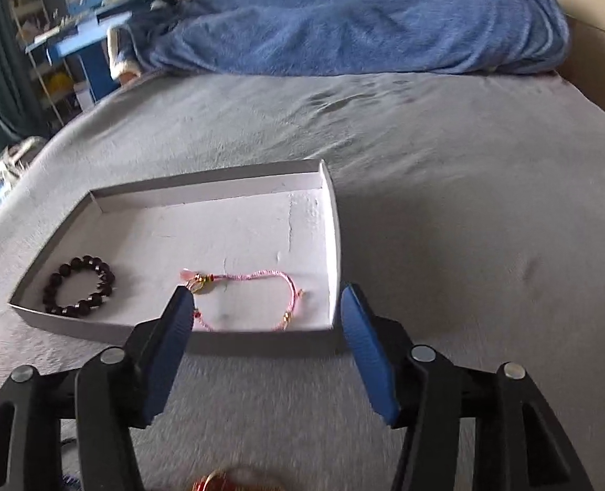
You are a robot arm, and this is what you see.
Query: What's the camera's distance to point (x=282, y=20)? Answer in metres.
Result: Depth: 0.717 metres.
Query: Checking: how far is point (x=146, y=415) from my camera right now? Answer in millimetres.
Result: Approximately 60 millimetres.
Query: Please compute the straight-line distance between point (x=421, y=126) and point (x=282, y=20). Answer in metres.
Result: Roughly 0.564 metres in a straight line.
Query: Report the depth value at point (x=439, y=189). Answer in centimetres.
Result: 31.8 centimetres.
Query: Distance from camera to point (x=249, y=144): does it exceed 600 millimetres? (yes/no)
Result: No
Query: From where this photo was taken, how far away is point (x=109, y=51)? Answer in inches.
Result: 29.1 inches, roughly.
